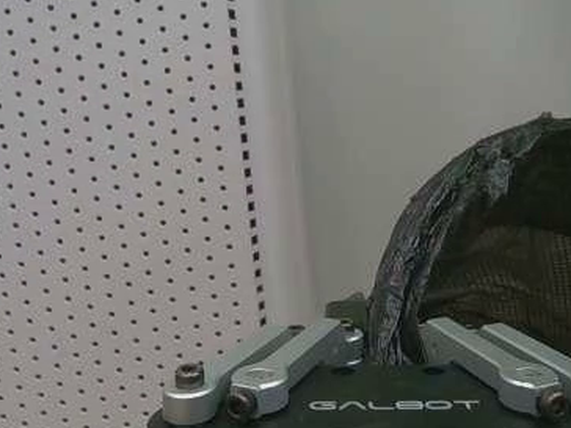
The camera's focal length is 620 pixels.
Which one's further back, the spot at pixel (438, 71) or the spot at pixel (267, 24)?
The farther one is the spot at pixel (438, 71).
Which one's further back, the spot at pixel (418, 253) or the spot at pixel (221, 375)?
The farther one is the spot at pixel (418, 253).
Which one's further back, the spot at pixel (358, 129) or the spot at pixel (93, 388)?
The farther one is the spot at pixel (358, 129).
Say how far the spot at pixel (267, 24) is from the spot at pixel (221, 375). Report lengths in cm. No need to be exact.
approx 40 cm
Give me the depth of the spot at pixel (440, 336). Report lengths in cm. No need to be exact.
17 cm or so.
